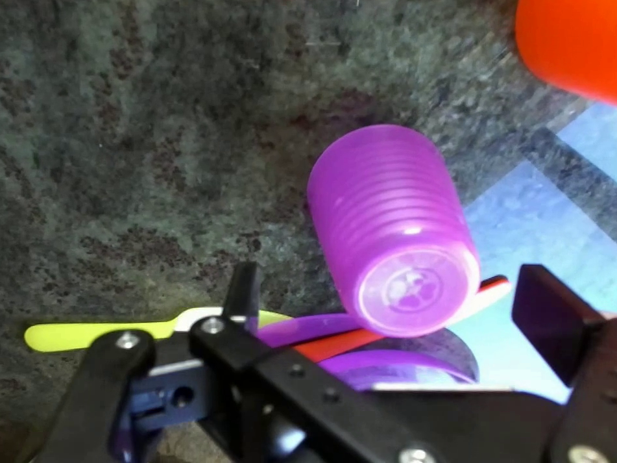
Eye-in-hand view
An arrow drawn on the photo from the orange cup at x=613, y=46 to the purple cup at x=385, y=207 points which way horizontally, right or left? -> left
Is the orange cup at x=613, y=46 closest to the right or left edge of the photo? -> right
